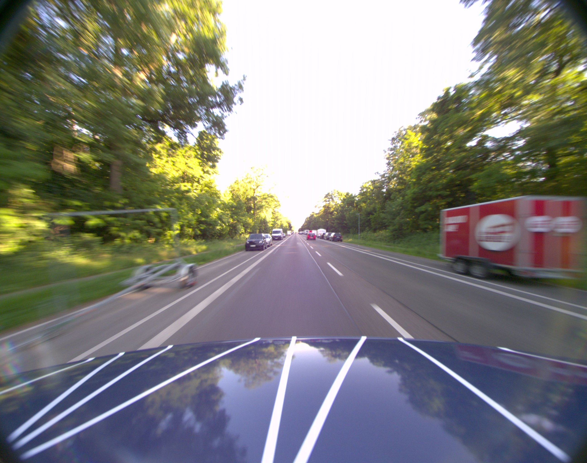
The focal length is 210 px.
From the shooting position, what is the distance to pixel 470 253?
738 cm

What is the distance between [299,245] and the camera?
25.1 metres

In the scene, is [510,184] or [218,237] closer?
[510,184]

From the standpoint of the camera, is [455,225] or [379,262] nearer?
[455,225]

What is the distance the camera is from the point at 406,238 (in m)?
24.6

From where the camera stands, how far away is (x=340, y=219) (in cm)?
5434

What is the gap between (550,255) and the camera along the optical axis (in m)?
5.65

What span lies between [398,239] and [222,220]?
22466 millimetres

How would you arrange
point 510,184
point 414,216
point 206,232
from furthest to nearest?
point 414,216, point 206,232, point 510,184

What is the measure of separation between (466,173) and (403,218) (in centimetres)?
860

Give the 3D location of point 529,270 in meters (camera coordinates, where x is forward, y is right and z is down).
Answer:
(5.63, 6.41, 1.01)

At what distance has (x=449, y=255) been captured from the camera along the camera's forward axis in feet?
27.6

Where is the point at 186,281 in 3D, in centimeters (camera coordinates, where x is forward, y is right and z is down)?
(586, -307, 136)

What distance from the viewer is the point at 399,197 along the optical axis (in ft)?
101

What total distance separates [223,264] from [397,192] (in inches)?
1346

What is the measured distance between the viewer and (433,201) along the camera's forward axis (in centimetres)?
2330

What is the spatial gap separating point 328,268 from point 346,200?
5142 cm

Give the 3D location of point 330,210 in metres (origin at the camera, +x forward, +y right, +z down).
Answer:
(77.38, 13.47, -8.74)

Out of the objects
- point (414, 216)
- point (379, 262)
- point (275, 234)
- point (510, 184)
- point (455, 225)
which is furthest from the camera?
point (275, 234)

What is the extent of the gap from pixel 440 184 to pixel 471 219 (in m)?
15.7

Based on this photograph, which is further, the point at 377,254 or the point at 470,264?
the point at 377,254

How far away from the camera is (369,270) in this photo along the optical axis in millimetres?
8797

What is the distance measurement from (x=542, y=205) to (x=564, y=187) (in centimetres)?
1560
